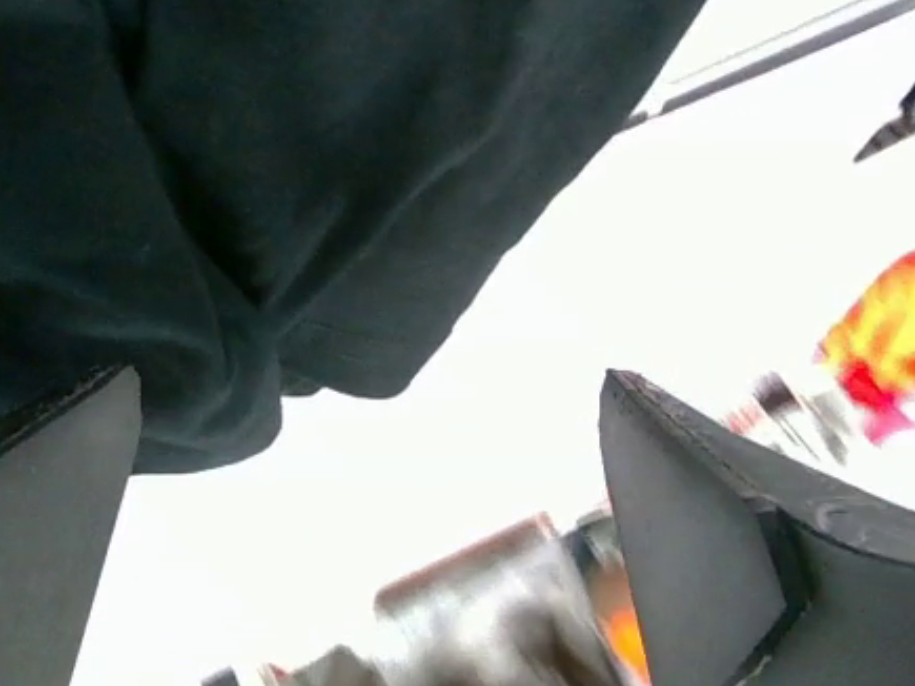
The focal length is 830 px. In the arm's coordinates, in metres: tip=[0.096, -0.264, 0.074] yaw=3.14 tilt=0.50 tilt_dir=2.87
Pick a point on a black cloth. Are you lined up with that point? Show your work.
Black cloth: pixel (263, 53)
Spot straight below the gripper: (247, 172)
Error right in the picture ≈ 0.009 m
Error up in the picture ≈ 0.026 m
Picture right, in the arm's axes = (cos(yaw), sin(yaw)) = (cos(3.14), sin(3.14)) = (-1.000, 0.002)
Picture up, in the arm's axes = (-sin(yaw), cos(yaw)) = (-0.002, -1.000)
Move = error right × picture right + error up × picture up = 0.009 × (-1.000, 0.002) + 0.026 × (-0.002, -1.000) = (-0.009, -0.026) m
Target = tip + move = (0.096, -0.264) + (-0.009, -0.026) = (0.087, -0.290) m
Distance to move = √((-0.009)² + (-0.026)²) = 0.028 m
Lined up (within 0.02 m)? 0.028 ≥ 0.02, so no
